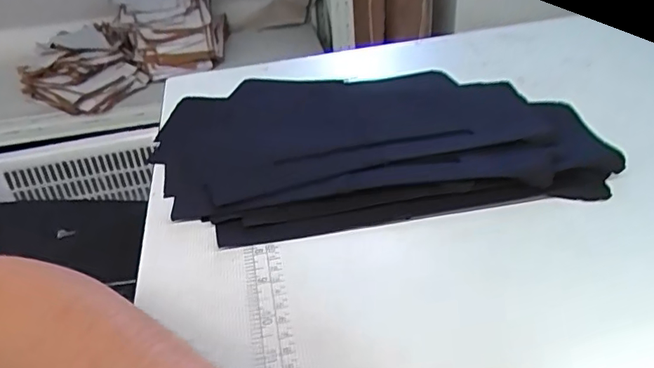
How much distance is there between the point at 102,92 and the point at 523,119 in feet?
5.288

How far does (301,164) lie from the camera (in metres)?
0.365

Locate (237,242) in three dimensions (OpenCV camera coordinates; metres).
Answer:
(-0.057, 0.038, 0.320)

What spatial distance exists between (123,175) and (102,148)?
0.047 meters

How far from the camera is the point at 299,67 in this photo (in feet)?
1.996

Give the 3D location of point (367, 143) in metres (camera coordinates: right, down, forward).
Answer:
(0.031, -0.031, 0.387)

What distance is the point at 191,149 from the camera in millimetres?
410

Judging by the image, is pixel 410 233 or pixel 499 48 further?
pixel 499 48

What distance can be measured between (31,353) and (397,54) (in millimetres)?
506

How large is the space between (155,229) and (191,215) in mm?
25

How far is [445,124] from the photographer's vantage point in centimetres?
40.6

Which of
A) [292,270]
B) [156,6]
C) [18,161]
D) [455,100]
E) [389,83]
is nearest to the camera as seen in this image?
[292,270]

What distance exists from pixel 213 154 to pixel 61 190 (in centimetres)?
42.0

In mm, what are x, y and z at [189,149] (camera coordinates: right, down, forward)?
(-112, -28, 408)

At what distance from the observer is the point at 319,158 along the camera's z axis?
0.371 metres

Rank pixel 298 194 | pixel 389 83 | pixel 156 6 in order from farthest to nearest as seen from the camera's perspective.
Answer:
pixel 156 6, pixel 389 83, pixel 298 194

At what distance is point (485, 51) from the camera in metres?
0.539

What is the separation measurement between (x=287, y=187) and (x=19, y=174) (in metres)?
0.501

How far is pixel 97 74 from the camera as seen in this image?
172.3 centimetres

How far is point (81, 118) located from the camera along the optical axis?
1.687 metres

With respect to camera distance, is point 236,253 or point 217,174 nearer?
point 236,253

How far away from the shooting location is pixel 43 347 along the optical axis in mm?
200
